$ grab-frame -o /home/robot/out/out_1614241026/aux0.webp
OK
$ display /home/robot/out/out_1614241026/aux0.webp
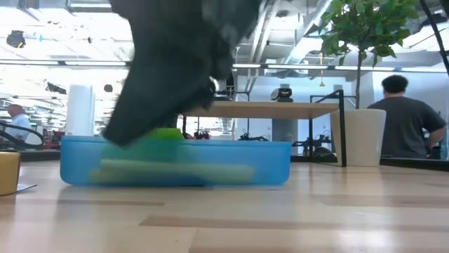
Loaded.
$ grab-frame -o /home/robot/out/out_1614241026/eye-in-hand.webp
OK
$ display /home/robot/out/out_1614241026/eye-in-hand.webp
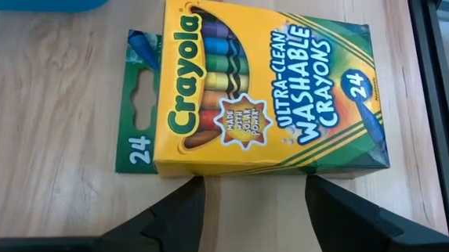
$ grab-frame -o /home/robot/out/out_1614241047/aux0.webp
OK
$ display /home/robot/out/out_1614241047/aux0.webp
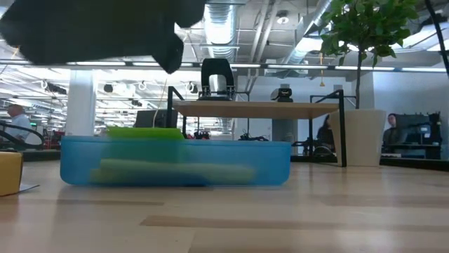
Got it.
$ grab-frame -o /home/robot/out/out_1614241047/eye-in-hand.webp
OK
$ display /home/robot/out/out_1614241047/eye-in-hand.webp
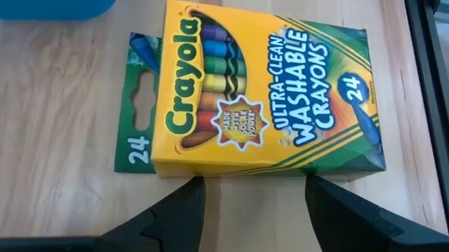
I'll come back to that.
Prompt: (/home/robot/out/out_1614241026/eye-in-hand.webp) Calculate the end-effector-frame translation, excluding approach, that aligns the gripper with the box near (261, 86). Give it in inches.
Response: right: 0.1 inches and up: 1.6 inches

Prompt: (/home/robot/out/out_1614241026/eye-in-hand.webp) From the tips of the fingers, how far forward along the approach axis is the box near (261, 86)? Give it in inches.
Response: about 0.3 inches

